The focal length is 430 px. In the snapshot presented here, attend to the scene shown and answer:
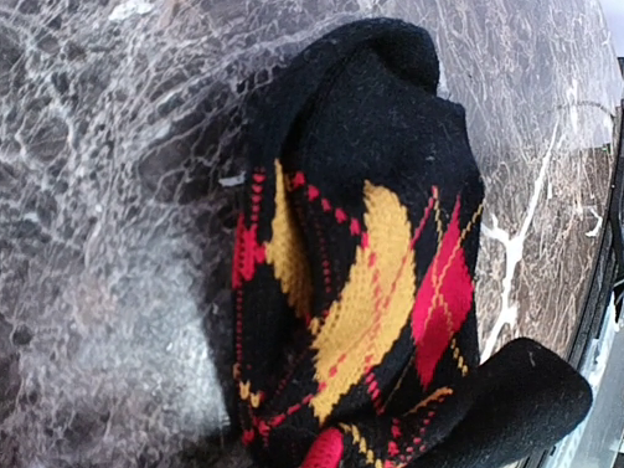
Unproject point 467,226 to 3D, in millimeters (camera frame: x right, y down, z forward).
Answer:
(46, -3, 122)

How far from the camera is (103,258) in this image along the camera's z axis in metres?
0.068

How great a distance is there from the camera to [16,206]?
2.28 inches

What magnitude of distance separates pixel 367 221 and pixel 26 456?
0.076 m

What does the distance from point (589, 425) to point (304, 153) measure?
38.3 cm

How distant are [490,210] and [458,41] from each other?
0.064 metres

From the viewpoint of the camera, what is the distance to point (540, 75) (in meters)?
0.196

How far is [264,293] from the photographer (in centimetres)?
7.6

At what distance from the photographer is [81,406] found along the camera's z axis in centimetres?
6.4

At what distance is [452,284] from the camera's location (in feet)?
0.391

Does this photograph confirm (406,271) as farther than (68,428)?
Yes

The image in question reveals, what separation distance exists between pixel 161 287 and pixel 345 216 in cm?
3.6

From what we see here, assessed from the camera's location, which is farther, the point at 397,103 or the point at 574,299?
the point at 574,299

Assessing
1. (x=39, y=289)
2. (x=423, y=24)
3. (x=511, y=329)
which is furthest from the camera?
(x=511, y=329)

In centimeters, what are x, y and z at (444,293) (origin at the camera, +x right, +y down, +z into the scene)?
(3.8, 1.7, 11.6)

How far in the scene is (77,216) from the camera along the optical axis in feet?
0.212

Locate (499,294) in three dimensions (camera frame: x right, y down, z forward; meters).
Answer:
(0.076, 0.024, 0.160)

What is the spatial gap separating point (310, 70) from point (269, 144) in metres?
0.017

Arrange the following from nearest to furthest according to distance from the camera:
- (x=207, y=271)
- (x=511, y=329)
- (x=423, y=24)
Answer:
(x=207, y=271) < (x=423, y=24) < (x=511, y=329)

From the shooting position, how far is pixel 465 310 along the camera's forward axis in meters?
0.121

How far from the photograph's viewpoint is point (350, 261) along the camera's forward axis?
0.074 metres

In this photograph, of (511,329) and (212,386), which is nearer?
(212,386)

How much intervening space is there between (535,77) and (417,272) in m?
0.159
